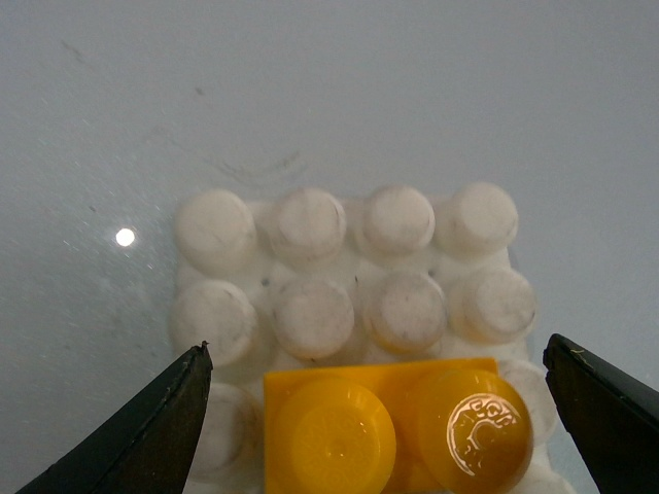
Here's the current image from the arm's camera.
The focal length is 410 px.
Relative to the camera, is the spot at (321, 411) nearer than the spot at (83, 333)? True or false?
true
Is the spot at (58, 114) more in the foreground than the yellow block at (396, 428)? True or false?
false
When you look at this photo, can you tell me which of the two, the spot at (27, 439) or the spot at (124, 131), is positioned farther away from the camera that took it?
the spot at (124, 131)
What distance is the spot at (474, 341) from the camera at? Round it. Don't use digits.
fourteen centimetres
